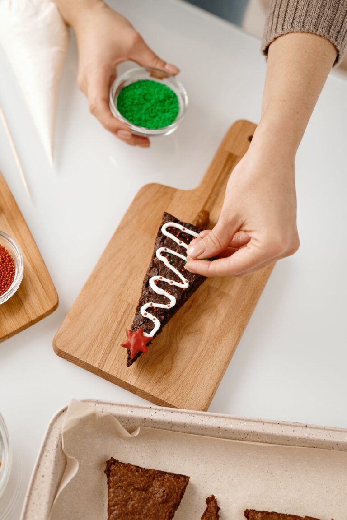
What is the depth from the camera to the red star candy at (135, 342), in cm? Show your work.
Opposite edges: (131, 331), (131, 359)
Physical size across the view ≈ 2.5 cm
Apparent size = 359 − 331 = 28 px
Focal length ≈ 910 px
Distance from the camera = focal length × physical size ÷ apparent size = 910 × 2.5 ÷ 28 = 81.2 cm
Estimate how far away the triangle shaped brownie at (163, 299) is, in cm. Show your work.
Opposite edges: (177, 217), (129, 366)
Physical size across the view ≈ 14.6 cm
Apparent size = √((177 − 129)² + (366 − 217)²) = 157 px
Distance from the camera = focal length × physical size ÷ apparent size = 910 × 14.6 ÷ 157 = 84.6 cm
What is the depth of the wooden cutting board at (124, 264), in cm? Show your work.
Opposite edges: (255, 123), (123, 388)
Physical size across the view ≈ 27.3 cm
Apparent size = √((255 − 123)² + (388 − 123)²) = 296 px
Distance from the camera = focal length × physical size ÷ apparent size = 910 × 27.3 ÷ 296 = 83.9 cm
